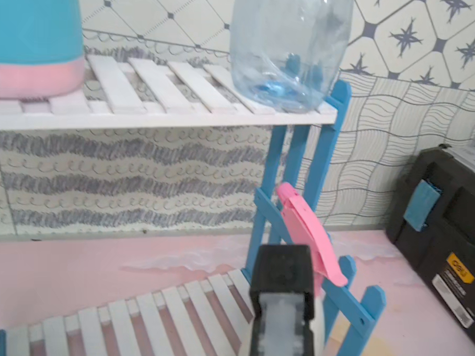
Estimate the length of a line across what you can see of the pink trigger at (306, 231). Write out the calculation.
Actual span: about 8.7 cm
Opposite edges: (283, 182), (331, 282)
Span in the image = sqrt((331 - 283)^2 + (282 - 182)^2) = 111 px
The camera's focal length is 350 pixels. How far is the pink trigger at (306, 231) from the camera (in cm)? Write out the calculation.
Depth = focal length * actual span / span in the image = 350 * 8.7 / 111 = 27.4 cm
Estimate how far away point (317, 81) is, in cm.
26.8
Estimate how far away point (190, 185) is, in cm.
56.1
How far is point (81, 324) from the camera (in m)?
0.39
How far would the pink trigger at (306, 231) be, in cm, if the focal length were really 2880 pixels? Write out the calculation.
Depth = focal length * actual span / span in the image = 2880 * 8.7 / 111 = 225.7 cm
